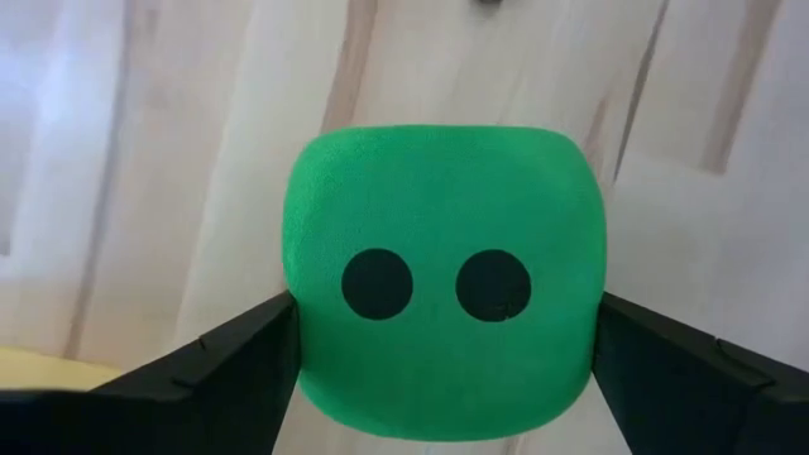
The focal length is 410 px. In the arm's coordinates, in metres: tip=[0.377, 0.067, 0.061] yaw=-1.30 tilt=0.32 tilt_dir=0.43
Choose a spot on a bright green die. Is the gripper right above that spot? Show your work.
Bright green die: pixel (441, 297)
Going straight down, the gripper lands at: (446, 302)
Gap right in the picture: about -0.001 m
Gap up in the picture: about 0.004 m
Picture right, in the arm's axes = (cos(yaw), sin(yaw)) = (cos(-1.30), sin(-1.30)) = (0.267, -0.964)
Picture up, in the arm's axes = (-sin(yaw), cos(yaw)) = (0.964, 0.267)
Move = gap right * picture right + gap up * picture up = -0.001 * (0.267, -0.964) + 0.004 * (0.964, 0.267) = (0.004, 0.002) m
New position = tip + move = (0.377, 0.067) + (0.004, 0.002) = (0.381, 0.069) m
Distance to move = sqrt(0.004^2 + 0.002^2) = 0.004 m
Lined up (within 0.02 m)? 0.004 < 0.02, so yes
